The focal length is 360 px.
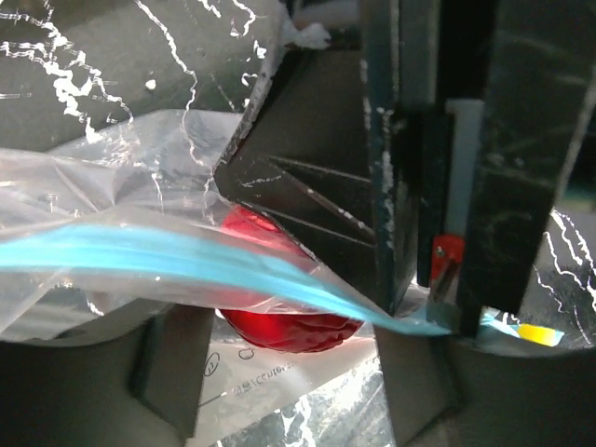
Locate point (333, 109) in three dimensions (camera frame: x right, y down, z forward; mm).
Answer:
(7, -25, 78)

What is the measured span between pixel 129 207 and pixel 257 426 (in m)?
0.117

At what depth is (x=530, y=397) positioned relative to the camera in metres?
0.038

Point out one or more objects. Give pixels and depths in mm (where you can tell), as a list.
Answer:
- blue zip strip (168, 256)
- red fruit (289, 326): 121 mm
- zip-top bag (121, 177): 166 mm

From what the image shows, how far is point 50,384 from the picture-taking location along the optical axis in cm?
4.1

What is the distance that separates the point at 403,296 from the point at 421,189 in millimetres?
28

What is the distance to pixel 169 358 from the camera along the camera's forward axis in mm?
67

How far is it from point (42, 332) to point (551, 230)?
0.285m

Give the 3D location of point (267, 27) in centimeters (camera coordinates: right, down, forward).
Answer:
(-1.7, -10.8, 19.5)

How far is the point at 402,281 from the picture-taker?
82mm

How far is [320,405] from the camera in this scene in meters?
0.178

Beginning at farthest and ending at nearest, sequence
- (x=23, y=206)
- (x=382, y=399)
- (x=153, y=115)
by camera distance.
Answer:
(x=153, y=115)
(x=23, y=206)
(x=382, y=399)

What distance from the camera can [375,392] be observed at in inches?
3.39

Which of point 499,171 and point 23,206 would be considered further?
point 23,206

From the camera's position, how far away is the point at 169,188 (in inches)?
6.74

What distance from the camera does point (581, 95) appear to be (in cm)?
3.7

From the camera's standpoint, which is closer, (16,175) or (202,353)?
(202,353)

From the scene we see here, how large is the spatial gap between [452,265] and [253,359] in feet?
0.404
